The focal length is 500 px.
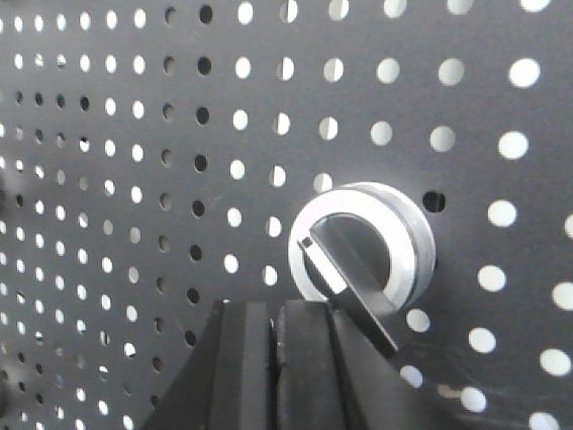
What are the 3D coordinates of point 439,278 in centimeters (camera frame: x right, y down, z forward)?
(4.3, 1.8, 14.3)

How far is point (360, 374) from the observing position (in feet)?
0.273

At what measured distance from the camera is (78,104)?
0.678 feet

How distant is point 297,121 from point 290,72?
0.015m

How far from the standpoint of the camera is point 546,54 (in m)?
0.122

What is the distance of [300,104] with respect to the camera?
0.153 meters

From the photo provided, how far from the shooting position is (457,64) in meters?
0.130

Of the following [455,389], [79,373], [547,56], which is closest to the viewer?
[547,56]

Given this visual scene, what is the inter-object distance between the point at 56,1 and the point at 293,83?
121 mm

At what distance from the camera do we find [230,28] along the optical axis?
6.35 inches

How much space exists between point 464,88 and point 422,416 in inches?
3.48

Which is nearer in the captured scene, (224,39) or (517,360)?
(517,360)

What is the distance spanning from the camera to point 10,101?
0.233m

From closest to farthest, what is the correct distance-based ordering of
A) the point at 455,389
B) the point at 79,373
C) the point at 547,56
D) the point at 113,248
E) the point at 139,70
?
the point at 547,56, the point at 455,389, the point at 139,70, the point at 113,248, the point at 79,373

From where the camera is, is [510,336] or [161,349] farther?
[161,349]

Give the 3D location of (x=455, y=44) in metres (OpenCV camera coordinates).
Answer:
(0.044, -0.044, 0.130)

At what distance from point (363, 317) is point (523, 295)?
45 millimetres

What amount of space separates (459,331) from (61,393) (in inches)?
7.62

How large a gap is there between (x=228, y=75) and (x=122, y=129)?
5.6 centimetres

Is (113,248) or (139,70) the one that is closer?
(139,70)

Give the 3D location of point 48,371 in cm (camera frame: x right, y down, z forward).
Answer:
(-11.7, 7.7, 24.6)

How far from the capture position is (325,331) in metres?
0.102

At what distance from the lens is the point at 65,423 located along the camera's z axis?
0.244m
